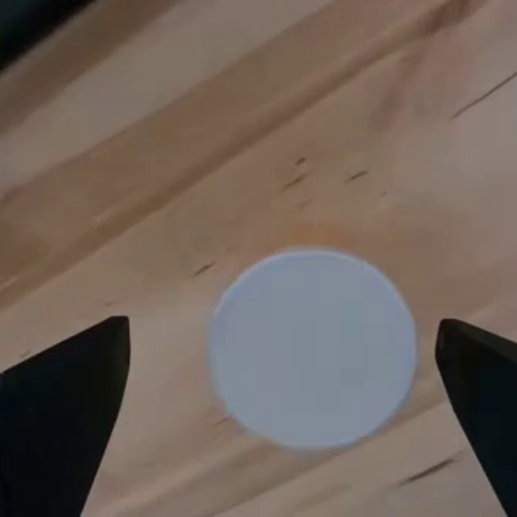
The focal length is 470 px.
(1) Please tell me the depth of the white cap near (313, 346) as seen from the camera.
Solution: It's about 9.8 cm away.
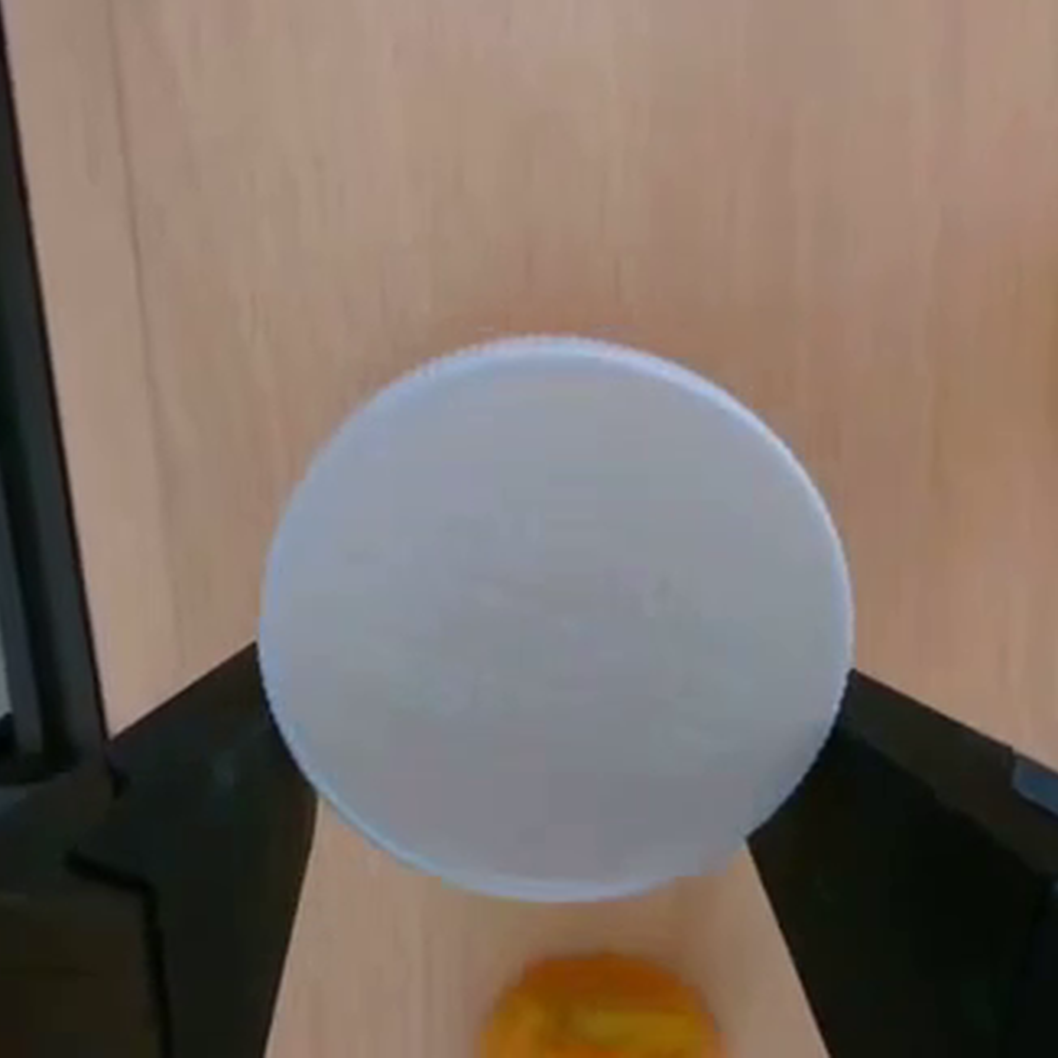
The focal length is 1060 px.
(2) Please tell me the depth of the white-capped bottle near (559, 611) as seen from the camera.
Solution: It's about 7.6 cm away.
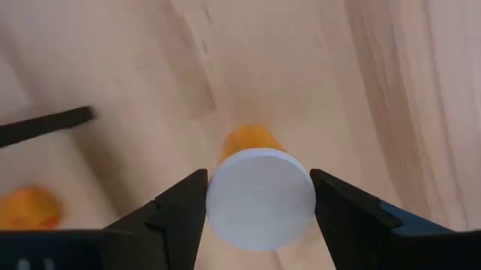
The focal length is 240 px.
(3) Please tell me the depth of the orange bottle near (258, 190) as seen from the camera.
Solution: It's about 9.3 cm away.
